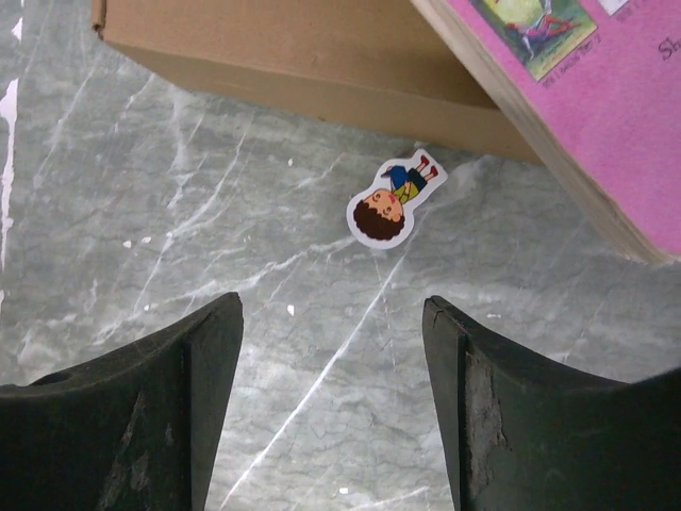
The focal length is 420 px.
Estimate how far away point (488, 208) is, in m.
0.203
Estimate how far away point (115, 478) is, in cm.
6.6
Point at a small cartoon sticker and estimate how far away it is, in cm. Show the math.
Location: (379, 213)
Edge pixels: (360, 239), (432, 158)
Size in pixels = √((432 - 360)² + (239 - 158)²) = 108 px
Actual size ≈ 4.9 cm
Depth = focal length · actual size / size in pixels = 420 · 4.9 / 108 = 19.1 cm
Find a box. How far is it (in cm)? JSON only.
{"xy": [365, 64], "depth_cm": 13.9}
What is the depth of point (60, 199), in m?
0.218
